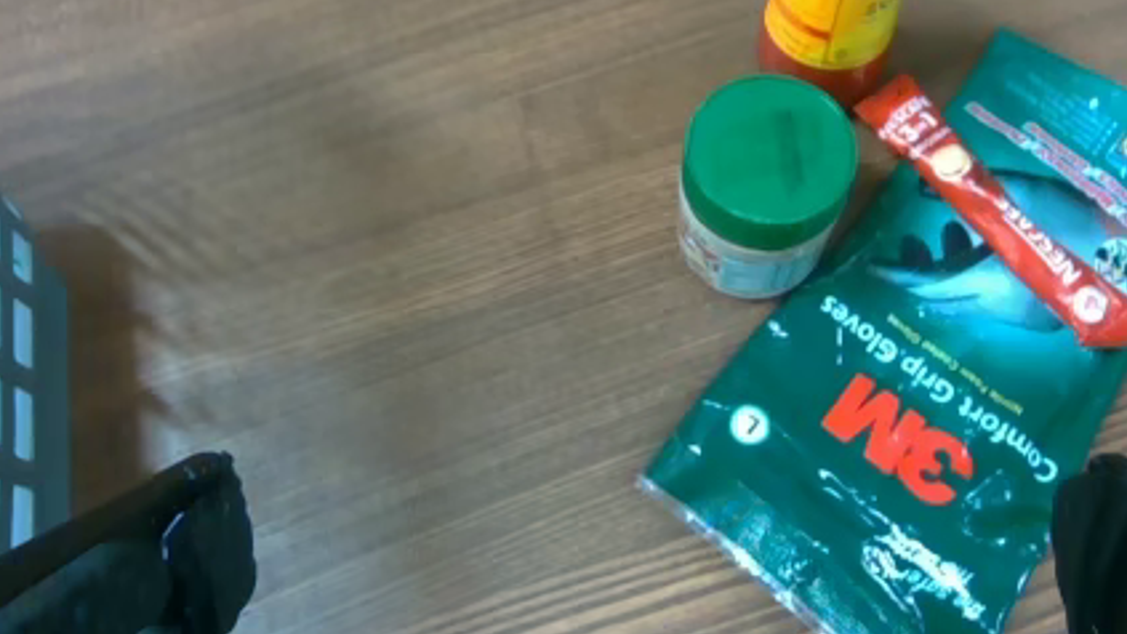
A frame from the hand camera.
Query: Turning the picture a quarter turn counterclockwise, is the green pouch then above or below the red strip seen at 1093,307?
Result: below
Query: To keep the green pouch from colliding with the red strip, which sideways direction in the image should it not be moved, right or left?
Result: right
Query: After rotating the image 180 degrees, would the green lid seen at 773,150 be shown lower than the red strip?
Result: yes
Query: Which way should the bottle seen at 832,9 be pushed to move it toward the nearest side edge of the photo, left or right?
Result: right
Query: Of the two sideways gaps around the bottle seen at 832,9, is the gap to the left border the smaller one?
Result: no
